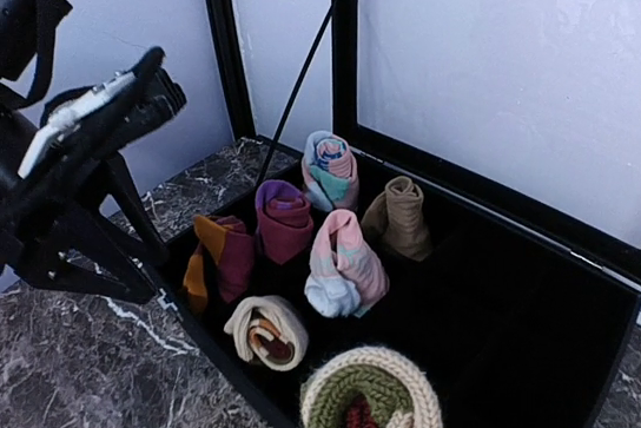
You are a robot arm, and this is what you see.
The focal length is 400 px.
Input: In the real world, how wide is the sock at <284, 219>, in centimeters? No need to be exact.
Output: roughly 5 centimeters
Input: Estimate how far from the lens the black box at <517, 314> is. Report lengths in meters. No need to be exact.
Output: Roughly 0.29 meters from the viewpoint.
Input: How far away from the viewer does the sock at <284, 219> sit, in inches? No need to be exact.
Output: Somewhere near 13 inches.
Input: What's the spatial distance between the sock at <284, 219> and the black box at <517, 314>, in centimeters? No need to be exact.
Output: Estimated: 20 centimeters.
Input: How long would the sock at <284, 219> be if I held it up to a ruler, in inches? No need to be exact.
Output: I'd guess 3 inches.
